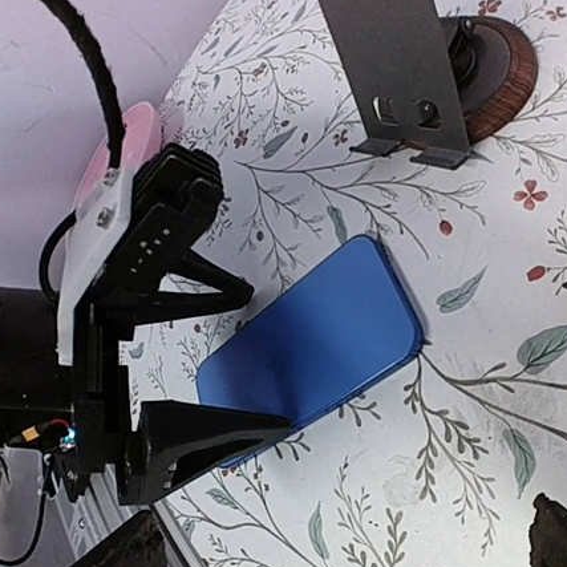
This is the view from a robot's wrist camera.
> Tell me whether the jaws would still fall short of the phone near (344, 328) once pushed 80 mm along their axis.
Yes.
